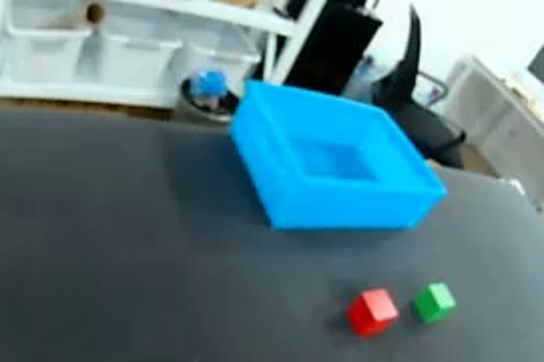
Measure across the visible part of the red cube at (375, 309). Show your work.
Actual span ≈ 4.5 cm
Edges: (350, 322), (393, 301)
Span in the image = sqrt((393 - 350)^2 + (322 - 301)^2) = 48 px
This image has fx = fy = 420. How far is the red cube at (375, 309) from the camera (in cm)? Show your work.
Distance from the camera = focal length * actual span / span in the image = 420 * 4.5 / 48 = 39.4 cm
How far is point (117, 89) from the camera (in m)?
1.461
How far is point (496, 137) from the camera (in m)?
2.790
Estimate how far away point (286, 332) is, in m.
0.344
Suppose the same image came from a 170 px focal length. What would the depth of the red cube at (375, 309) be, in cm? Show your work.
Distance from the camera = focal length * actual span / span in the image = 170 * 4.5 / 48 = 15.9 cm
